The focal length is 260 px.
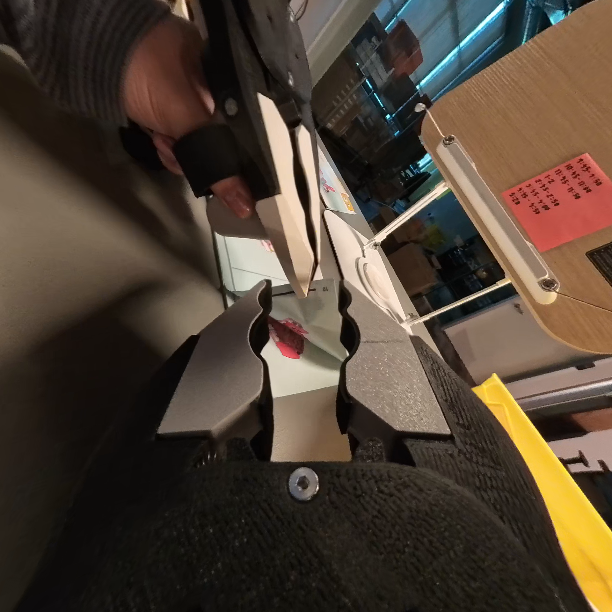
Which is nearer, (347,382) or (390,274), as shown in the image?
(347,382)

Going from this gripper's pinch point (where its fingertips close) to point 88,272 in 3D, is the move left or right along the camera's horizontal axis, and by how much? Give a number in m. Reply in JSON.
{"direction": "left", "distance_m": 0.101}

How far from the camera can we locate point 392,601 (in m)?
0.037

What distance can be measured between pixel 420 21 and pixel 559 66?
16.190 ft

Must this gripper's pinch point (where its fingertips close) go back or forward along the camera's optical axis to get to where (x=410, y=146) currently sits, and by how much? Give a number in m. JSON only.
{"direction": "forward", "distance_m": 3.110}

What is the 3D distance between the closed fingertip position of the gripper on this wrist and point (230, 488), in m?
0.115

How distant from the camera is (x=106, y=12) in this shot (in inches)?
4.24

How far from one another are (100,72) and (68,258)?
3.42 inches

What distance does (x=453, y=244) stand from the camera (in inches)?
162.08

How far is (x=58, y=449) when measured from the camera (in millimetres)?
88

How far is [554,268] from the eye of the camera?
25.3 centimetres

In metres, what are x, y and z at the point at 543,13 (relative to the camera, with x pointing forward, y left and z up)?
(3.242, -3.004, 3.693)

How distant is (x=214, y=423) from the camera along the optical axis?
0.065 m

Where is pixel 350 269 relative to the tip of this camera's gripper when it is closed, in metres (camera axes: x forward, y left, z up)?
(0.189, -0.059, 0.035)

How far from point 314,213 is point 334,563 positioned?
15.3 centimetres

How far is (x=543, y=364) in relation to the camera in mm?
3104

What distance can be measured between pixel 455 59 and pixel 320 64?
3082mm

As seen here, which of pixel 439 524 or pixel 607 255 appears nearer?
pixel 439 524

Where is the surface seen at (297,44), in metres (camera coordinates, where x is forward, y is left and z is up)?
(0.142, 0.005, 0.144)

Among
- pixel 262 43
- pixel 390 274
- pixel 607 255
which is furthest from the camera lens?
pixel 390 274

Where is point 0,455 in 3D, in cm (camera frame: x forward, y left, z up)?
(7.9, 9.4, -4.6)

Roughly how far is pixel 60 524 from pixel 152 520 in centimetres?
7.0

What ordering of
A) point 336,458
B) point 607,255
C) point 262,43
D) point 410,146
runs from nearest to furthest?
point 262,43 → point 336,458 → point 607,255 → point 410,146

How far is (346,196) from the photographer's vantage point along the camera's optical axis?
491mm

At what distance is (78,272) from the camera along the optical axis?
117mm

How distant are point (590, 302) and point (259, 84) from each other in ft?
1.064

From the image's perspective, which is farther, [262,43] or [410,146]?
[410,146]
